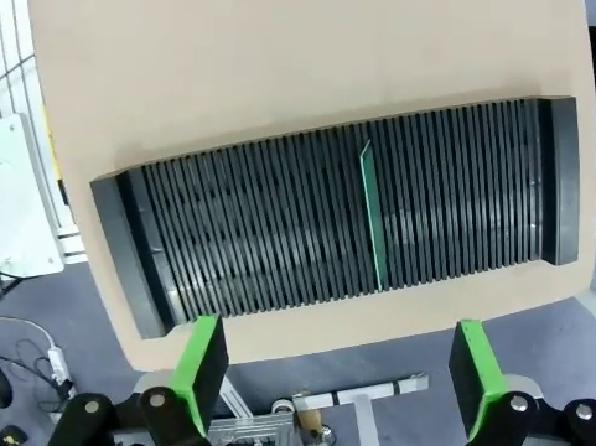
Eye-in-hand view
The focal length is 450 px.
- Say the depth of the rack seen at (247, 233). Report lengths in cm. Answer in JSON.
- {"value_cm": 44.2}
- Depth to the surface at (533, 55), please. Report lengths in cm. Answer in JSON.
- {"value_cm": 39.5}
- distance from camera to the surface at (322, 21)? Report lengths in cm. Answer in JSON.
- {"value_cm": 39.4}
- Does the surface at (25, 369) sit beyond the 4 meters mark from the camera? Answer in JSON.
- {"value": false}
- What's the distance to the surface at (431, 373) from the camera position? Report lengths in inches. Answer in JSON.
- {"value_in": 63.6}
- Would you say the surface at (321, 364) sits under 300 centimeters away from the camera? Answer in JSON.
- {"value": true}
